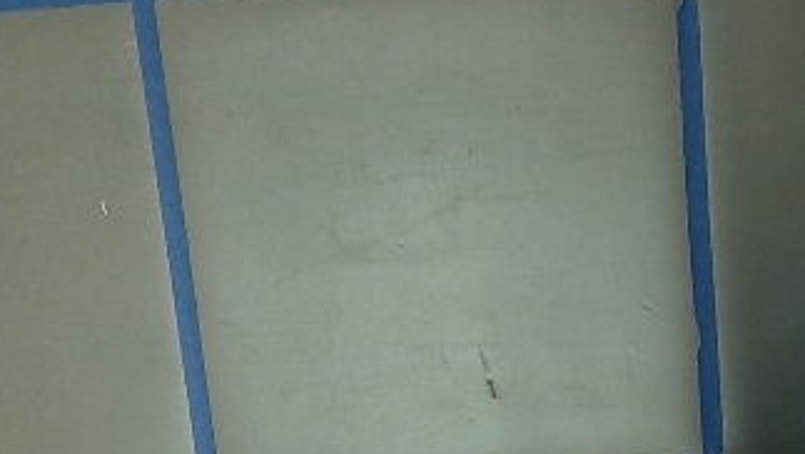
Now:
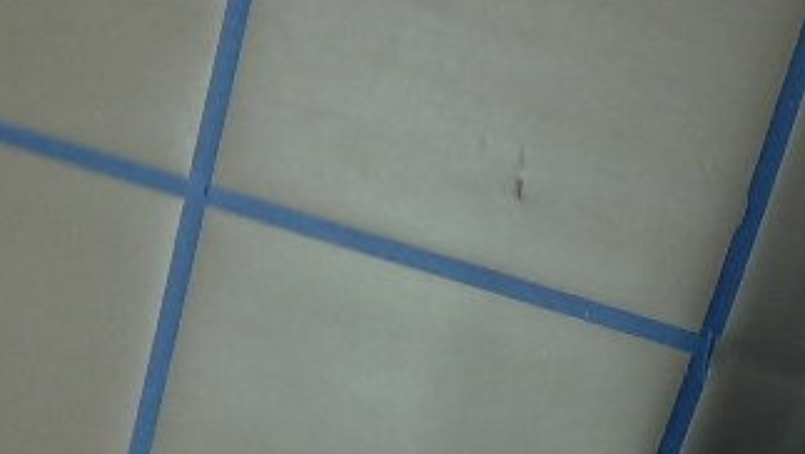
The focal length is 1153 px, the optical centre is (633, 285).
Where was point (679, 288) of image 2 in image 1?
[668, 421]
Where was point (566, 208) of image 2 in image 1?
[541, 388]
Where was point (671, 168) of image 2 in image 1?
[619, 318]
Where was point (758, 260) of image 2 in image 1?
[730, 369]
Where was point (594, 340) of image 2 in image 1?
out of view
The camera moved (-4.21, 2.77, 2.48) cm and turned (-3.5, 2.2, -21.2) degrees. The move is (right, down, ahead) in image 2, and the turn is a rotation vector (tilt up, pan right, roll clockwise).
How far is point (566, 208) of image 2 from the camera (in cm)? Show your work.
Match in image 1: (541, 388)
Lens distortion: small
Without the rotation = (541, 388) rotated by (3.5, -2.2, 21.2) degrees = (479, 271)
Shift in x = 479 - 566 = -87 px
Pixels from centre = 479 - 633 = -154 px
Depth = (focal length * move right - pixels from centre * move ahead) / shift = (1153 * (-4.21) - (-154) * 2.48) / (-87) = (-4854.13 - (-381.92)) / (-87) = -4472.21 / (-87) = 51.4 cm
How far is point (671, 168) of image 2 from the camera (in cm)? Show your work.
Match in image 1: (619, 318)
Lens distortion: small
Without the rotation = (619, 318) rotated by (3.5, -2.2, 21.2) degrees = (578, 234)
Shift in x = 578 - 671 = -93 px
Pixels from centre = 578 - 633 = -55 px
Depth = (focal length * move right - pixels from centre * move ahead) / shift = (1153 * (-4.21) - (-55) * 2.48) / (-93) = (-4854.13 - (-136.4)) / (-93) = -4717.73 / (-93) = 50.7 cm
